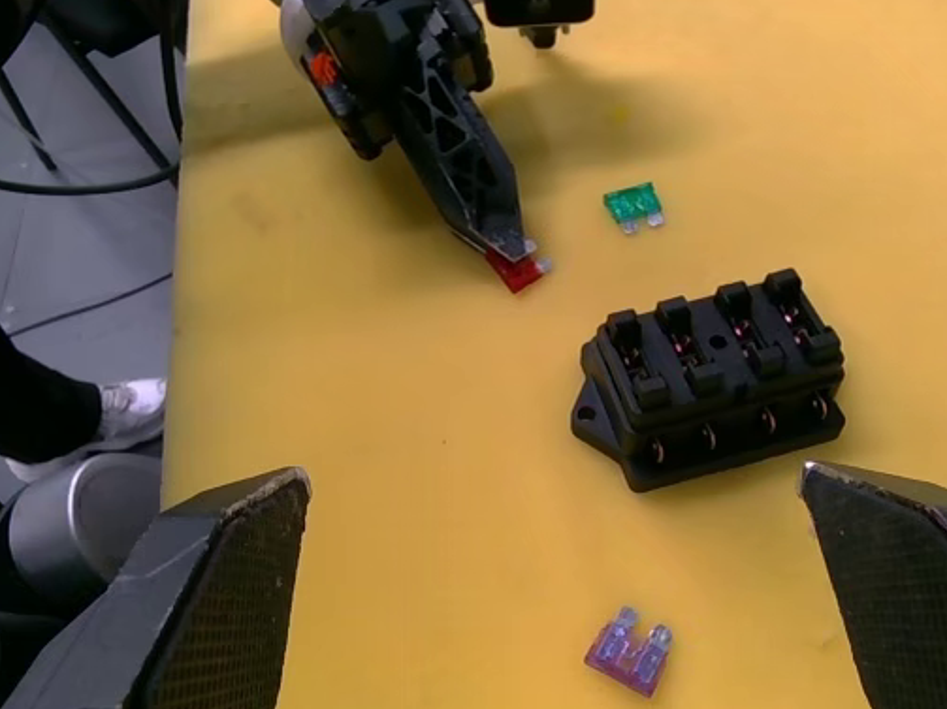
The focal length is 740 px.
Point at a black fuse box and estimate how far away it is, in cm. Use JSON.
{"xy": [720, 382], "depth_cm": 19.3}
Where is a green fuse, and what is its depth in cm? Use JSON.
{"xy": [635, 204], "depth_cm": 26.8}
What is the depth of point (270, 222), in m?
0.290
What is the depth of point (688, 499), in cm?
21.0
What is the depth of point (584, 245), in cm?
26.4
